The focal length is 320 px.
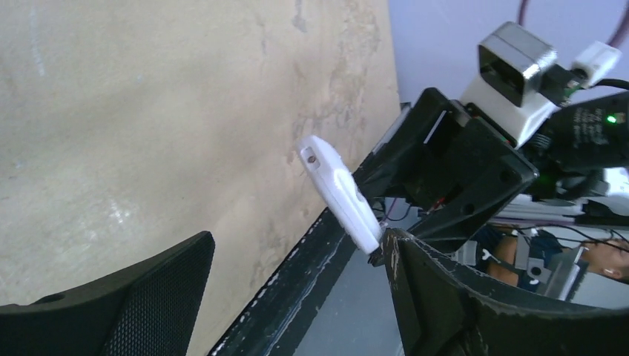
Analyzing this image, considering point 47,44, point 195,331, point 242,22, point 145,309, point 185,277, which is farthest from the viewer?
point 242,22

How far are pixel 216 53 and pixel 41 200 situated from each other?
0.177 meters

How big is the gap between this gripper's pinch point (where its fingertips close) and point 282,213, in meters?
0.237

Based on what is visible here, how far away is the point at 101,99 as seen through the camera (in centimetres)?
20.9

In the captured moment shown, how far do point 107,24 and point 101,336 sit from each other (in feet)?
0.712

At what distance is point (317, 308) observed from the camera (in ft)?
1.470

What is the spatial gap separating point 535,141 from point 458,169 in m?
0.078

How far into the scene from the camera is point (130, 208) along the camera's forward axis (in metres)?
0.228

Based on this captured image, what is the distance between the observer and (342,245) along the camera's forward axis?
0.506 m

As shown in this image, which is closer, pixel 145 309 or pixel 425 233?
pixel 145 309

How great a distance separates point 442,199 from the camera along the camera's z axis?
0.263 metres

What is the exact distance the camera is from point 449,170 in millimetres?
254

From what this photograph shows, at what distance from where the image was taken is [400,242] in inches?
5.37

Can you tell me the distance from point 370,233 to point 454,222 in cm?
6.1

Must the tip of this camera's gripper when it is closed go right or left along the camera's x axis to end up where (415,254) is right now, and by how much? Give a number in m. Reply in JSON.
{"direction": "right", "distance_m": 0.043}

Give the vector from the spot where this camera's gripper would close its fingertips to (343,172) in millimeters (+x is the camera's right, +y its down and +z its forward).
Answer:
(21, -29, 32)

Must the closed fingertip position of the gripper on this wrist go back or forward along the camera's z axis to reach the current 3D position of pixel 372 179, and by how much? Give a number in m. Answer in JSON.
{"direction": "forward", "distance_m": 0.115}

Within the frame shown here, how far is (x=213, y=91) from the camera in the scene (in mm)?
287

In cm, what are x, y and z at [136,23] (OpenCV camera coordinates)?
(-13.1, -11.2, 22.5)

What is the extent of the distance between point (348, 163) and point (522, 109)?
1.081ft

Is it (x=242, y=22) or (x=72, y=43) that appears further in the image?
(x=242, y=22)

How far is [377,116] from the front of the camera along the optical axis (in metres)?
0.635

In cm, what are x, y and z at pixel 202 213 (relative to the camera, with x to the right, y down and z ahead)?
(-10.4, 2.9, 28.2)

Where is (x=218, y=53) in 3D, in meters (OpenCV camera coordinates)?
(-0.092, -0.117, 0.289)

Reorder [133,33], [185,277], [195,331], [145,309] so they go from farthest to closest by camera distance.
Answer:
[195,331] → [133,33] → [185,277] → [145,309]

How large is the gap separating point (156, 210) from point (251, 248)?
120 mm
